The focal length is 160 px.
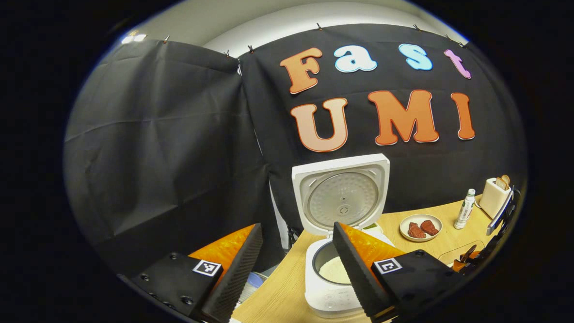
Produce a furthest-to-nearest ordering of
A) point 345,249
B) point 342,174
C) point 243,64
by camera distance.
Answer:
point 243,64 > point 342,174 > point 345,249

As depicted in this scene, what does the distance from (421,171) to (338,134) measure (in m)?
0.507

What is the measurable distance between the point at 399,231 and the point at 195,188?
35.58 inches

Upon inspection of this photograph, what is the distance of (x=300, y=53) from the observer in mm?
763

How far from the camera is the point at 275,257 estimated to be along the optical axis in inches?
43.69

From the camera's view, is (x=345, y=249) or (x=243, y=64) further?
(x=243, y=64)

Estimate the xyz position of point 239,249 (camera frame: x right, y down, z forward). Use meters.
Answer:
(-0.035, 0.071, 0.091)

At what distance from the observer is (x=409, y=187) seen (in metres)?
0.606

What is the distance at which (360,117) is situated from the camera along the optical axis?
69.2 cm

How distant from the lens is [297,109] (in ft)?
2.921

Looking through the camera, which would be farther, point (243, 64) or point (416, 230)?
point (243, 64)

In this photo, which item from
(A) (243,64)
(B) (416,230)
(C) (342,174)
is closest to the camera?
(C) (342,174)

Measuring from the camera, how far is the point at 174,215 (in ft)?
1.506

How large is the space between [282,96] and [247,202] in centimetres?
78.8

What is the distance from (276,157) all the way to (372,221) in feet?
2.647

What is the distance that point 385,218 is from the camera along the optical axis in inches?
23.68

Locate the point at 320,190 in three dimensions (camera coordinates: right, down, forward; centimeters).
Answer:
(8.0, 7.9, 36.1)

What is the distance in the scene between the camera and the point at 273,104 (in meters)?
0.985

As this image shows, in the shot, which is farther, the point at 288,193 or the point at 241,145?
the point at 288,193

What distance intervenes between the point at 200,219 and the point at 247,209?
0.342m

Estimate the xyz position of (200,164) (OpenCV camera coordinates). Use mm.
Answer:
(-393, 13, 631)

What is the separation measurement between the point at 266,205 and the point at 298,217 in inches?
11.15

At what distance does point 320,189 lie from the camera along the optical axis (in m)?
0.360
